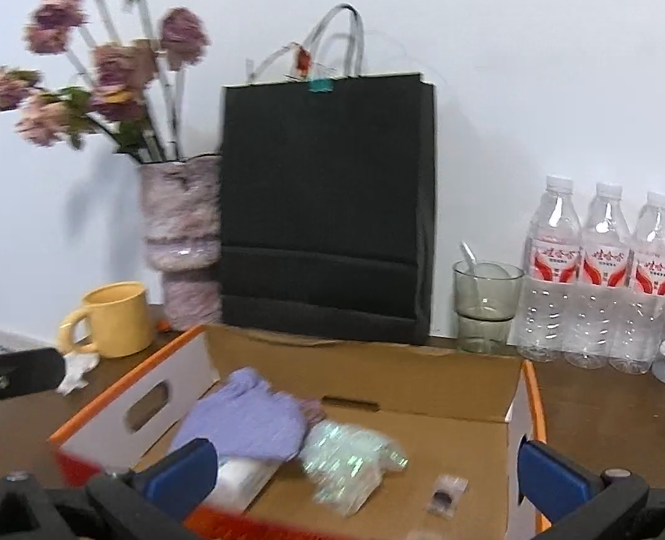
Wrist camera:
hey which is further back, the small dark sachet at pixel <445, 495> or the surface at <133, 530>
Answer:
small dark sachet at pixel <445, 495>
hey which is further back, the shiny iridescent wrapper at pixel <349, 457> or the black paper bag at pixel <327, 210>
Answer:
black paper bag
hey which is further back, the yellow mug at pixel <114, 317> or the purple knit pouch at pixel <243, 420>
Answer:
yellow mug
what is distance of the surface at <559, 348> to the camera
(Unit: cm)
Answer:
52.0
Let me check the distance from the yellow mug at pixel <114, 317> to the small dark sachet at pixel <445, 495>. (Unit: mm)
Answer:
450
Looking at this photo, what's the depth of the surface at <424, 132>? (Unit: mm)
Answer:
460
